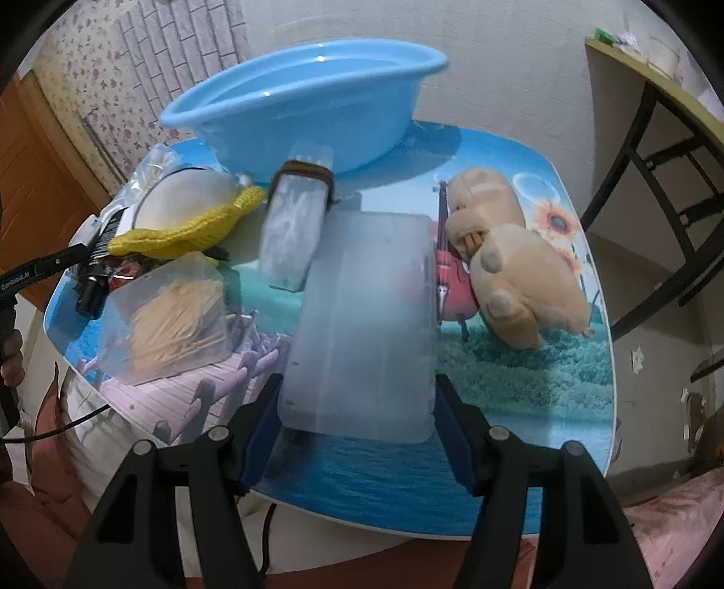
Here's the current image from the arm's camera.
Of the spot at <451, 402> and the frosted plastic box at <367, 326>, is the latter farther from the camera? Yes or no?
yes
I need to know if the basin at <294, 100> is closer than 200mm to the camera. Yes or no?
yes
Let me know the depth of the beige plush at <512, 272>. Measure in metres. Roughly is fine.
0.11m
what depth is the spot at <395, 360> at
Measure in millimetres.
107mm
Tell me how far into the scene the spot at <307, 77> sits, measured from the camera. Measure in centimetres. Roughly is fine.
25cm
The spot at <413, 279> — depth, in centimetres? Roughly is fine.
12cm
